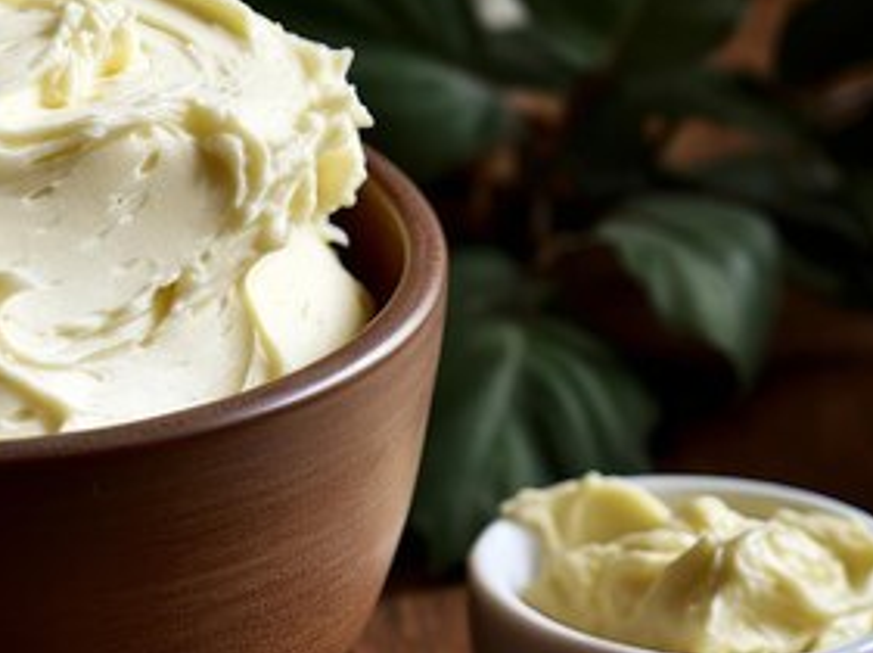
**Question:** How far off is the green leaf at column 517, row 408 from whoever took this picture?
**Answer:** 69.8 centimeters

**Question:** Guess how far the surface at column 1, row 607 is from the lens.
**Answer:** 54.6 centimeters

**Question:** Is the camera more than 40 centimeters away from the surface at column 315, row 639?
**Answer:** yep

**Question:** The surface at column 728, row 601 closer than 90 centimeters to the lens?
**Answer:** yep

